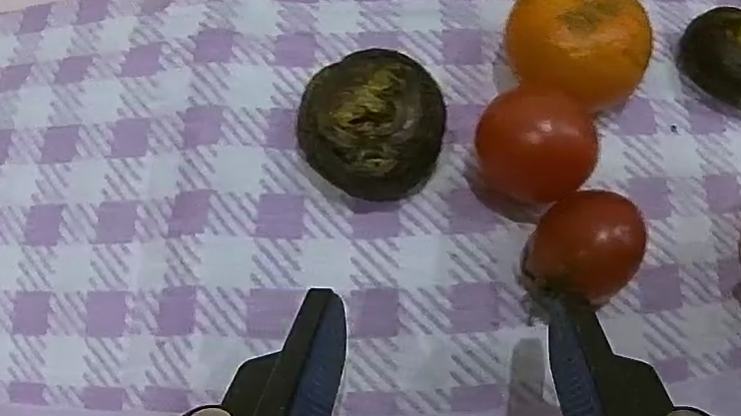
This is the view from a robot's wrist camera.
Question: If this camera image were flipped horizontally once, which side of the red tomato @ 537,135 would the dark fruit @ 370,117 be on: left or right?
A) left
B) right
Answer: B) right

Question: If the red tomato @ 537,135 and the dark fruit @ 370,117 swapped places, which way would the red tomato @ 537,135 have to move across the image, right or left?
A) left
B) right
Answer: A) left

